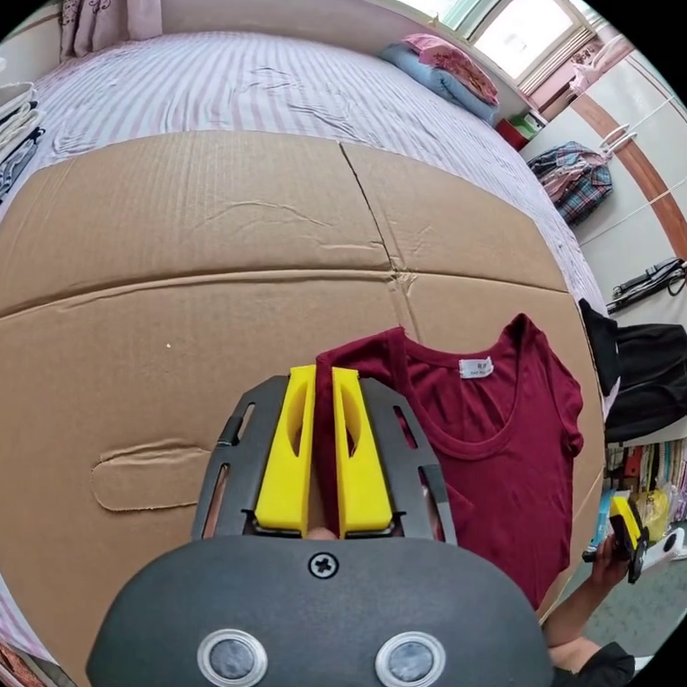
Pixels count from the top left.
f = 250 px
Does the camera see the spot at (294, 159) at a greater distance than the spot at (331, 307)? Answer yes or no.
yes
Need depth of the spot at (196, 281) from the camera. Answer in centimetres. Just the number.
24.6
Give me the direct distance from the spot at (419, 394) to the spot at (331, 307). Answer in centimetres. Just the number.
15.2
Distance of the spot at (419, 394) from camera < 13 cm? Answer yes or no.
no
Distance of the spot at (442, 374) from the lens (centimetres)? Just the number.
32.8
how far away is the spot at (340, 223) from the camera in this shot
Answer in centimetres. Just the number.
35.2
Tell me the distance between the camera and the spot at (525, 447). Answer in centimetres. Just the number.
36.7
